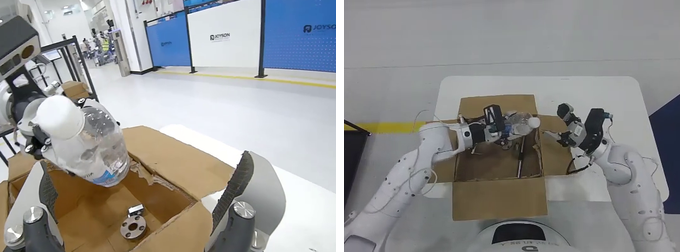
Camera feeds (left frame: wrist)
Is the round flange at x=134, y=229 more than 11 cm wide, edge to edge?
No

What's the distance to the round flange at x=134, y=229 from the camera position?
Roughly 40.2 cm.

